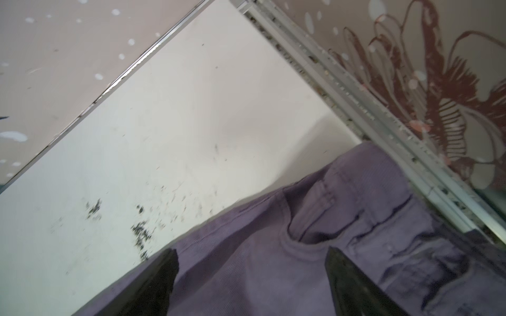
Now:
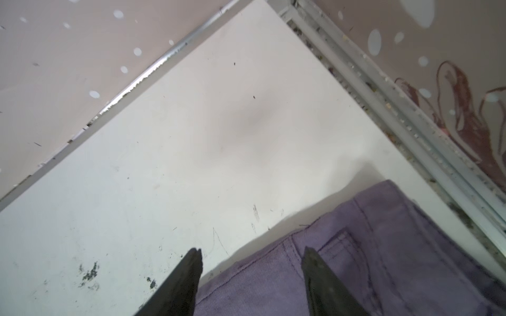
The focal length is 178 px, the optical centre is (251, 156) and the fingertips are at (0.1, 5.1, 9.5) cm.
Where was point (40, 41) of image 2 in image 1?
[60, 32]
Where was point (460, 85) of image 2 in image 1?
[357, 44]
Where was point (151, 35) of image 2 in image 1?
[141, 28]
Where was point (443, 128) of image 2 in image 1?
[363, 83]
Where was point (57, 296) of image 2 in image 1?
[69, 227]
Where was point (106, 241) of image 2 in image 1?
[107, 183]
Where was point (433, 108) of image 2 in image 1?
[353, 68]
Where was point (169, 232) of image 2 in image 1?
[153, 171]
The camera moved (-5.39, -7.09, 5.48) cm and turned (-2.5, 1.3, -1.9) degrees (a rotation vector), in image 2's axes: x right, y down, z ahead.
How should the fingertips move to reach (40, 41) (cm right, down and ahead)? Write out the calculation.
Same point in image 1: (60, 32)
Lens distortion: small, but non-square pixels can throw off triangulation
Estimated depth ≈ 17.2 cm
Right of the camera ≈ -20.5 cm
Down from the camera ≈ -10.4 cm
Offset = (right, down, depth) - fingertips = (-20.5, -10.4, 17.2) - (0.1, 5.1, 9.5) = (-20.6, -15.5, 7.7) cm
If I closed now, would that point be between the fingertips? no
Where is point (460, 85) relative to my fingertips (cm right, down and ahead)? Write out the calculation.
Same point in image 1: (357, 44)
Lens distortion: small
With the camera's turn undone = (357, 44) rotated by (2.5, -1.3, 1.9) degrees = (358, 38)
Parallax in x = 358 - 460 = -102 px
Pixels from centre = 358 - 251 = 107 px
Depth = (focal length * move right - pixels from centre * move ahead) / parallax = (178 * (-5.39) - 107 * 5.48) / (-102) = (-959.42 - 586.36) / (-102) = -1545.78 / (-102) = 15.2 cm
Right of the camera ≈ 18.0 cm
Down from the camera ≈ -5.7 cm
Offset = (right, down, depth) - fingertips = (18.0, -5.7, 15.2) - (0.1, 5.1, 9.5) = (17.9, -10.8, 5.7) cm
If I closed now, would that point be between the fingertips? no
